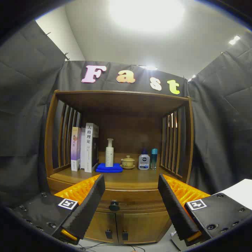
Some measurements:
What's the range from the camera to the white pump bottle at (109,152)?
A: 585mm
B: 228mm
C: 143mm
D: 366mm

A

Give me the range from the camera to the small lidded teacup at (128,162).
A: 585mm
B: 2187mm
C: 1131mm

A

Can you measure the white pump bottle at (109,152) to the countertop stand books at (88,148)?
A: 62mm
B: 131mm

B

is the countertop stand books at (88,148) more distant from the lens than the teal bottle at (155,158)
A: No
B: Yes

A

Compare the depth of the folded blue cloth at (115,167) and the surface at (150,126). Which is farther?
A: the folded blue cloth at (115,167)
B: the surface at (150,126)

B

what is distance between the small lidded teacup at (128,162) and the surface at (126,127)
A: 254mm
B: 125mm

A

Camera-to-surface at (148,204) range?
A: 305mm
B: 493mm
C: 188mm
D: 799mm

A

